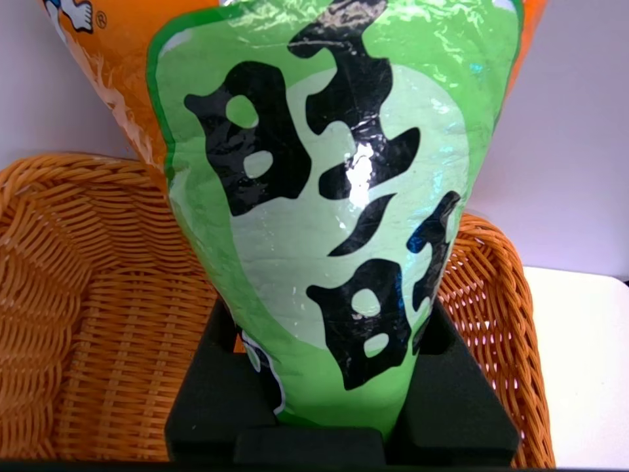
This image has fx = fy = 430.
Q: If I'm looking through this camera, how far away is the point at x=189, y=349? Measure in meters.
A: about 0.268 m
Q: If I'm looking through this camera, how far away is the point at x=548, y=92? Measure in meters.
A: about 0.181 m
Q: If I'm looking through this camera, how far away is the point at x=620, y=352? Measure in meters.
A: about 0.368 m
Q: If I'm looking through this camera, how far away is the point at x=113, y=309? Measure in meters.
A: about 0.264 m
Q: If I'm looking through this camera, how far away is the point at x=616, y=294? Measure in meters.
A: about 0.391 m
Q: If I'm looking through this camera, how far away is the point at x=600, y=303? Measure in meters.
A: about 0.383 m
Q: Depth estimate for the point at x=464, y=262, please. Measure in meters.
A: about 0.275 m
